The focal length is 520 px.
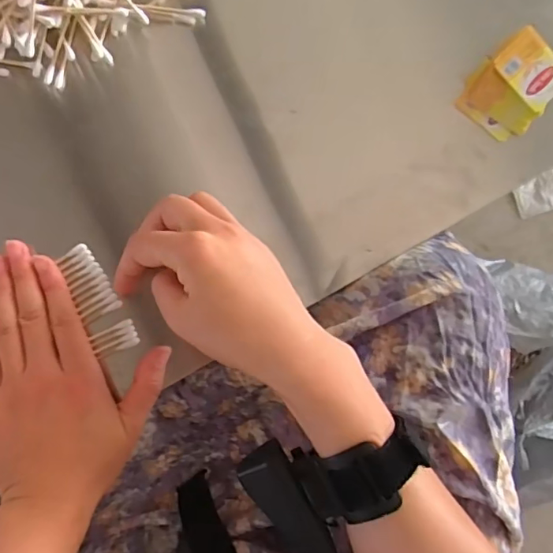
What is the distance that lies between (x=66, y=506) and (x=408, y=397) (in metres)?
0.213

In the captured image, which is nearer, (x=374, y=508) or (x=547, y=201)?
(x=374, y=508)

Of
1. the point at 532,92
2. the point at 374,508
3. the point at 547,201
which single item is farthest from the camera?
the point at 547,201

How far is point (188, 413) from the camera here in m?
0.382

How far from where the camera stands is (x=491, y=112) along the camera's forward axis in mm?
390

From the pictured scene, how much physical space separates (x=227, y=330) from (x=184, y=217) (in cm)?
7.8

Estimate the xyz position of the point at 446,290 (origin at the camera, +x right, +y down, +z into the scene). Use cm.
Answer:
(10.3, 1.0, 33.0)

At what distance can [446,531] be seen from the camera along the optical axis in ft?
0.859

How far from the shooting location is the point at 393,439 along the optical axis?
0.265 m

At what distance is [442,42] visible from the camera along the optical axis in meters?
0.482

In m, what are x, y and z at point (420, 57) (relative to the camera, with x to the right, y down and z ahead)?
(0.130, -0.201, 0.504)

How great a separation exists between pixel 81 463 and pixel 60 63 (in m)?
0.258

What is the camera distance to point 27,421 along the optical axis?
11.40 inches

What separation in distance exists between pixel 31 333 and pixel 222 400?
5.72 inches

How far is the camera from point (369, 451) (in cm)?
25.7

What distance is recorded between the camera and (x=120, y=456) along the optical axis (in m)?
0.310

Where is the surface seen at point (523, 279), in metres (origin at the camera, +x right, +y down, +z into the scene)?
(0.390, 0.008, 0.864)

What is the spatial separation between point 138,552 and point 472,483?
0.913 ft

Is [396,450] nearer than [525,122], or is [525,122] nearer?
[396,450]

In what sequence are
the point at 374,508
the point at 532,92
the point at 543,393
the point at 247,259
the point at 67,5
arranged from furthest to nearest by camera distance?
the point at 543,393
the point at 532,92
the point at 67,5
the point at 247,259
the point at 374,508

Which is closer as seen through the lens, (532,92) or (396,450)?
(396,450)

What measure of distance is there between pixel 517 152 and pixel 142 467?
0.370 m

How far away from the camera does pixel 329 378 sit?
261mm
